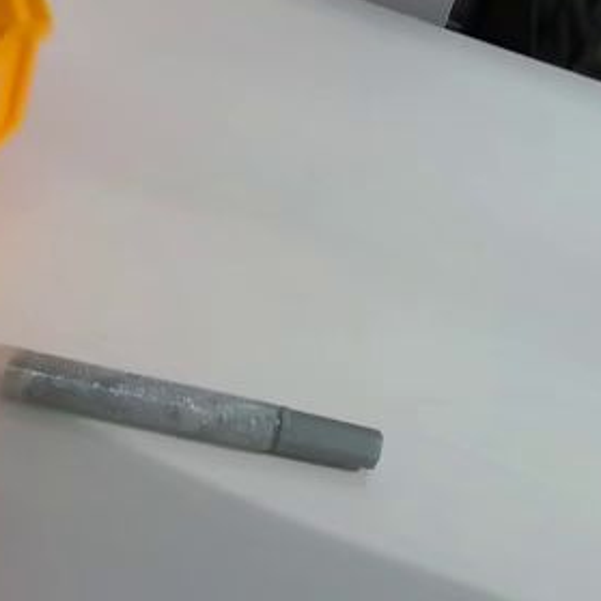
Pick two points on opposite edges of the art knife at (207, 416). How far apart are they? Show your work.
Actual span ≈ 11.2 cm
Edges: (2, 372), (379, 454)
Apparent span = √((379 - 2)² + (454 - 372)²) = 386 px
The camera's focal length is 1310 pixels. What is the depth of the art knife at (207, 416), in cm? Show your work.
Distance = focal length × actual span / apparent span = 1310 × 11.2 / 386 = 38.0 cm
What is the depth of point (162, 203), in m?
0.484
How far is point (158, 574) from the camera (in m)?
0.338
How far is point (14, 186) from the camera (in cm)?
46.4
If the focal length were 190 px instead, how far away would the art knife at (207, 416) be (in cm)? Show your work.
Distance = focal length × actual span / apparent span = 190 × 11.2 / 386 = 5.5 cm
